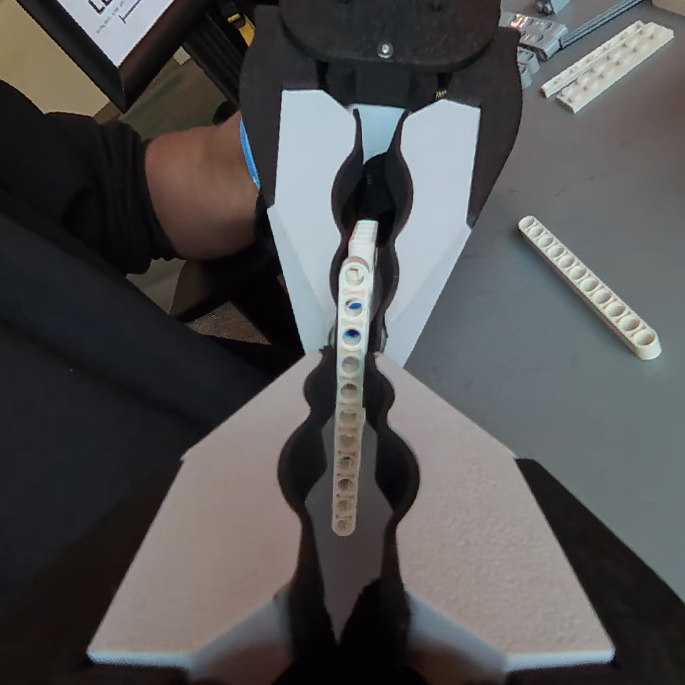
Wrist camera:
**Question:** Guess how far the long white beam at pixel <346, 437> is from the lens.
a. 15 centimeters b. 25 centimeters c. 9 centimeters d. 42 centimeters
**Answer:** a

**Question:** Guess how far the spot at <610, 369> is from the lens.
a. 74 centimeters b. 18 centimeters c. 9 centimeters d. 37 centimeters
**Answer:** b

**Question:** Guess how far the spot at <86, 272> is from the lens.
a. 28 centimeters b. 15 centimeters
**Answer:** a

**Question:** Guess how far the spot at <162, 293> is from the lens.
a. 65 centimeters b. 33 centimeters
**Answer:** a

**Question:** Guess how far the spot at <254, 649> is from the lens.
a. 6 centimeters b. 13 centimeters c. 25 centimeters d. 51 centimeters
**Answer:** a

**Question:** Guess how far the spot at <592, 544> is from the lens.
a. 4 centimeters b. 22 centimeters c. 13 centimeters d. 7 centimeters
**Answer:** d

